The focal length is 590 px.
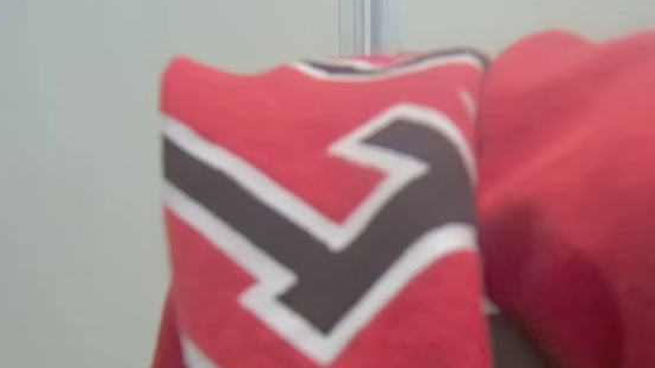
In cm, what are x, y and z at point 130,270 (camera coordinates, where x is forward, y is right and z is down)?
(67.9, -21.8, 9.9)

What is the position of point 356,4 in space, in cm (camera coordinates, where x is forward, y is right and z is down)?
(71.5, 3.5, -20.4)

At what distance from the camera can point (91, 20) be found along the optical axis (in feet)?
2.143

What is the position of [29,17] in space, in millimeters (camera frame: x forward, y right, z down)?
(638, -288, -158)

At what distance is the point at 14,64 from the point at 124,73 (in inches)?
3.89

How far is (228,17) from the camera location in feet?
2.260

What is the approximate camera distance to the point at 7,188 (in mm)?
643

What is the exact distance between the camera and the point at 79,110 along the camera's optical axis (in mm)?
657

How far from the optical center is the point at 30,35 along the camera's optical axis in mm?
640

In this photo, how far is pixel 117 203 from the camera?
26.47 inches

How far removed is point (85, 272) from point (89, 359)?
0.100m

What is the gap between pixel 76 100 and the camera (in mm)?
655

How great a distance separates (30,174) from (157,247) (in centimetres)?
14.2

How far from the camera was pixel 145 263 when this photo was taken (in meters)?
0.684

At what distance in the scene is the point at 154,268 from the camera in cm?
68.6
